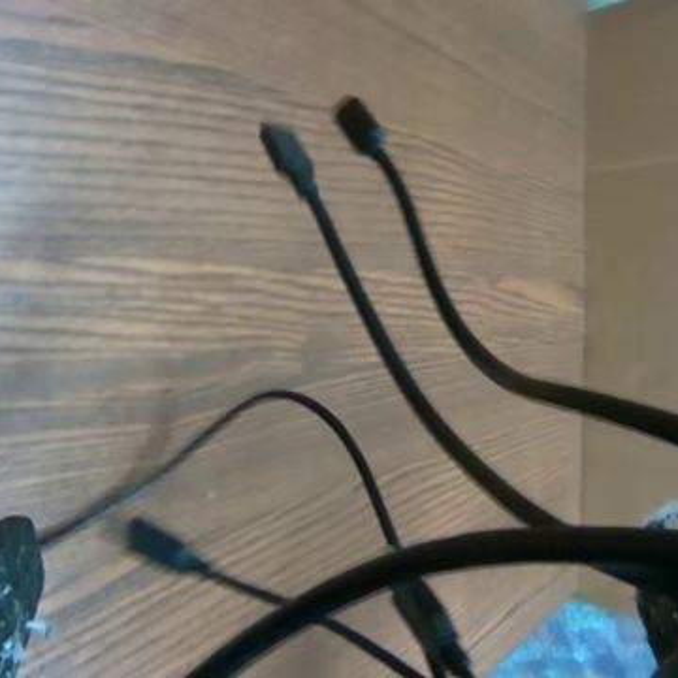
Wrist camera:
distance from camera to the small plug near 353,129?
Answer: 0.459 m
Shift needed to aim at the small plug near 353,129, excluding any forward motion?
Answer: right: 0.003 m, up: 0.012 m
